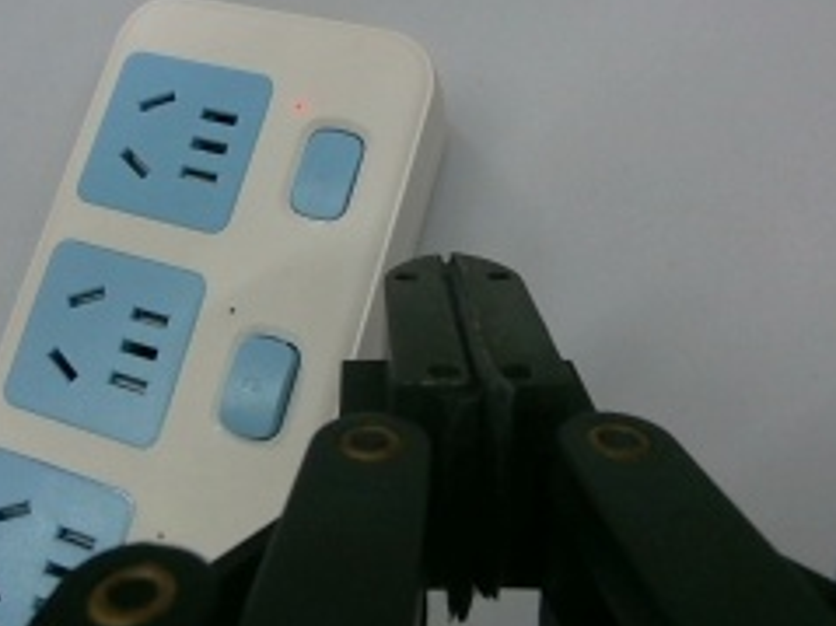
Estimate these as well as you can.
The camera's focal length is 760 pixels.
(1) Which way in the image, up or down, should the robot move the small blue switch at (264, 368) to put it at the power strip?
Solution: up
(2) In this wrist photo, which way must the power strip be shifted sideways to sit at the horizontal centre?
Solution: right
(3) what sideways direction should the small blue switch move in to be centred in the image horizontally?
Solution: right
